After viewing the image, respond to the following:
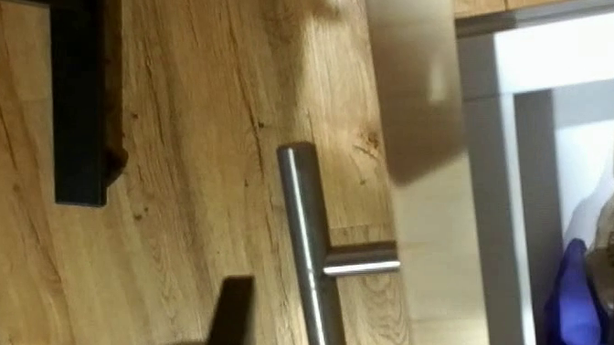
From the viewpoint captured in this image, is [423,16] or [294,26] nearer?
[423,16]

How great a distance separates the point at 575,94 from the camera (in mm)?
234

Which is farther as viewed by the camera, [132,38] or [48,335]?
[48,335]

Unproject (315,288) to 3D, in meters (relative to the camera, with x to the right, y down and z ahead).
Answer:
(0.003, 0.036, 0.207)

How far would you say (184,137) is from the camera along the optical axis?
98.9 cm

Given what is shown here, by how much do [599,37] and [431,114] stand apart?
0.181 feet

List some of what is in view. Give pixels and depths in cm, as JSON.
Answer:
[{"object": "metal bar handle", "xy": [310, 256], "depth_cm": 20.5}]

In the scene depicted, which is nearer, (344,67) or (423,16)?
(423,16)

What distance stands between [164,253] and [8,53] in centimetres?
37.2

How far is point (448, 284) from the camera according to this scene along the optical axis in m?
0.159

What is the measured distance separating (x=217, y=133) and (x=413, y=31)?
2.771 ft

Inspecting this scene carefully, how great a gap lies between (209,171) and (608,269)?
809mm

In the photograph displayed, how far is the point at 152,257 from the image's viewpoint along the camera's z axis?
101.9 centimetres

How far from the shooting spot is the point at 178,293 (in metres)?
1.021

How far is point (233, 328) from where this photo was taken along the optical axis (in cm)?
12.9

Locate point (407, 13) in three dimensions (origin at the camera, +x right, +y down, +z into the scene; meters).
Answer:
(0.022, -0.035, 0.151)

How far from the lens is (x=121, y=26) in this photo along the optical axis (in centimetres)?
97.9

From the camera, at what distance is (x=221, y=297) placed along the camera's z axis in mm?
142
